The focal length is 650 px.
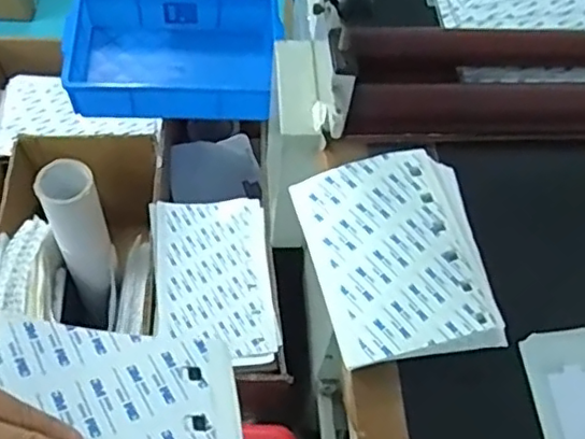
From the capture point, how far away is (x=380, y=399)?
64.2 centimetres

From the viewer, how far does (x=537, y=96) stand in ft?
2.65

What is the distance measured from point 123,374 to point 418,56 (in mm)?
584

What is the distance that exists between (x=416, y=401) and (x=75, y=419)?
38.1 cm

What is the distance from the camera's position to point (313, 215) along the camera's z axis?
2.368 ft

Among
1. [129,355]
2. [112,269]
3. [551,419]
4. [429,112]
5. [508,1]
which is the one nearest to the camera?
[129,355]

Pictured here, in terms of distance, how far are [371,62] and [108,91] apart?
1.463ft

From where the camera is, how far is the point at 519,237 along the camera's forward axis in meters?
0.87

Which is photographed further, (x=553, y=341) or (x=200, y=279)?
(x=200, y=279)

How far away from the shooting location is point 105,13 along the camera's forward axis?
3.687 ft

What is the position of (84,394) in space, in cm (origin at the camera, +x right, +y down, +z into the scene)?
(-13.2, 11.1, 41.1)

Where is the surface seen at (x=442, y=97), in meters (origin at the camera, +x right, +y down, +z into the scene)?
(0.187, -0.152, 0.808)

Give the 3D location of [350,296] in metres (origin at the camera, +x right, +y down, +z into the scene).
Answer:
(0.059, 0.080, 0.671)

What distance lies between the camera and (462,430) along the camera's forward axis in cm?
65.5

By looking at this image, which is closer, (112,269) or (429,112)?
(429,112)

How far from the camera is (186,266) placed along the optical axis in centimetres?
99.8

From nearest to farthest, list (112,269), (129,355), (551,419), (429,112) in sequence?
1. (129,355)
2. (551,419)
3. (429,112)
4. (112,269)

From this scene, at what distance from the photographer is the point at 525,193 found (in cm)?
88.4

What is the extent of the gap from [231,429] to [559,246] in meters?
0.59

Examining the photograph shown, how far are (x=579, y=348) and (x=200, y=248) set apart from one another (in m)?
0.56

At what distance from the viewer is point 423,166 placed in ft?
2.45

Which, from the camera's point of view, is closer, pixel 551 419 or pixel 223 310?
pixel 551 419

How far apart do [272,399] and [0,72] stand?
0.91 metres
